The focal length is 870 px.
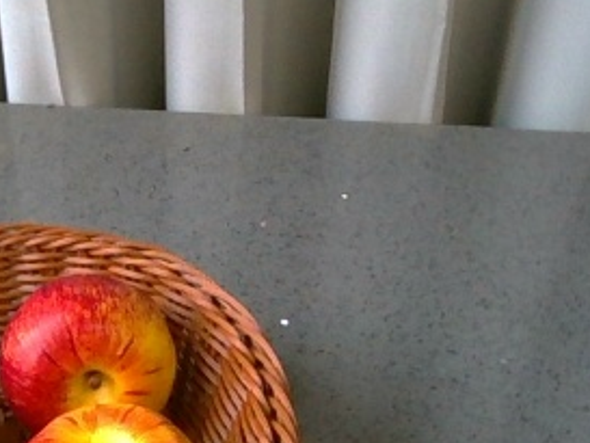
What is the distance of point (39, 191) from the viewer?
0.582 meters

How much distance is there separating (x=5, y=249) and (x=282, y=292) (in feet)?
0.550

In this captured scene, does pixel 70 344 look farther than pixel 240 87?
No

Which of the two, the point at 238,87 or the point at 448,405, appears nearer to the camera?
the point at 448,405

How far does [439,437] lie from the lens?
42.7cm

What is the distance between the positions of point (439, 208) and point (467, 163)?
69mm

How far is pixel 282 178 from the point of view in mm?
616

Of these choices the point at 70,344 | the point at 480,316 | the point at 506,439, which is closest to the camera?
the point at 70,344

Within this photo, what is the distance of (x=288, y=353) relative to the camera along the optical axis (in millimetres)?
467

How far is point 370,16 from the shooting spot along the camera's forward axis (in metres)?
0.643

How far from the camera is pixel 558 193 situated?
0.622m

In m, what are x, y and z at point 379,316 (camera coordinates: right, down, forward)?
(0.046, 0.053, 0.497)

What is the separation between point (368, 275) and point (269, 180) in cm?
12.0

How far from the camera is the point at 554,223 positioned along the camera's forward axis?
0.590m

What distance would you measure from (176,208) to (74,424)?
289 mm

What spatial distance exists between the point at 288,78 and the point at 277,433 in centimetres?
43.1

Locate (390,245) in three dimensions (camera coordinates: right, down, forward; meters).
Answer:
(0.058, 0.014, 0.556)

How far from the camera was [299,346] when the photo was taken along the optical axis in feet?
1.546

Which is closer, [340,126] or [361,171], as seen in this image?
[361,171]

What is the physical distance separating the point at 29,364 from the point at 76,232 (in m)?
0.096

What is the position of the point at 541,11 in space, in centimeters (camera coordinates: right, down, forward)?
(18.0, -15.6, 65.7)

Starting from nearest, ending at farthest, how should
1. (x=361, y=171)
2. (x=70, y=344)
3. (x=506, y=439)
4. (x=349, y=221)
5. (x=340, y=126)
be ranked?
(x=70, y=344) < (x=506, y=439) < (x=349, y=221) < (x=361, y=171) < (x=340, y=126)

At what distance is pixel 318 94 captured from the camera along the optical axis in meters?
0.728
